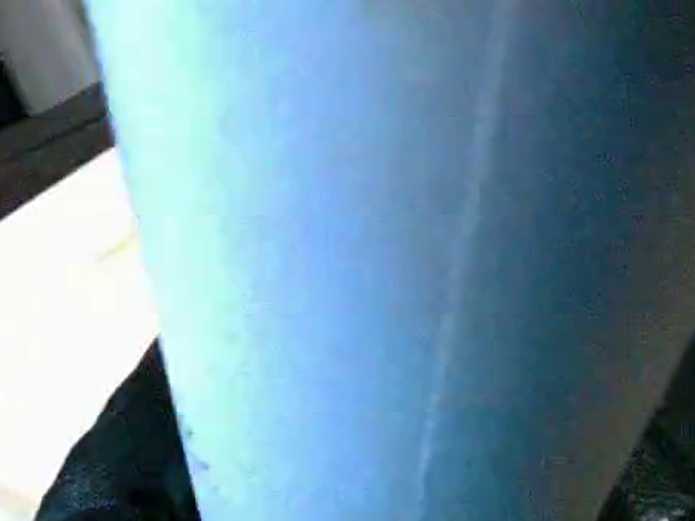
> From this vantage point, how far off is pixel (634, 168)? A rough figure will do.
4 cm
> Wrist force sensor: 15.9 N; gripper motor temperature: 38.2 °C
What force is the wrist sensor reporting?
The wrist sensor is reporting 15.9 N.
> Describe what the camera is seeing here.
A large, smooth-looking bluish surface fills most of the view, shading from pale green on the left to dark teal and brown on the right, with a thin pale line running down it. A bright white area and a dark brown band show at the left, and there are dark patches in the lower corners. The picture is blurry, so it's hard to say what the large object is.
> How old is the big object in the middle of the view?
I can't tell its age from a photo.
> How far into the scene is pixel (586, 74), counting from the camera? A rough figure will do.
4 cm
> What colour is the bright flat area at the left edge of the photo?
White, slightly cream
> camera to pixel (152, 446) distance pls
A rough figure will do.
7 cm
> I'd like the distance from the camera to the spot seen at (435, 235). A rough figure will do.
4 cm
